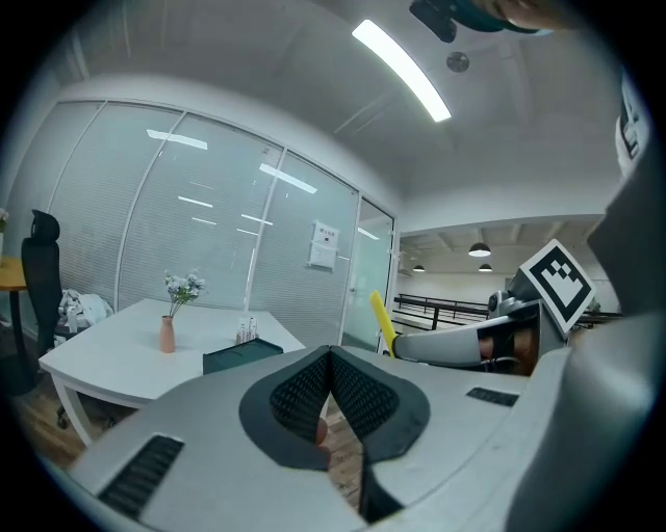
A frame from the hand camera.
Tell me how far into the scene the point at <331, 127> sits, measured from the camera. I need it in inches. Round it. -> The camera sees the point at <331, 127> at a depth of 70 in.
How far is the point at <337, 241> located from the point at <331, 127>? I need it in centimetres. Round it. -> From the point at <337, 241> to the point at <331, 127> it is 168 cm.
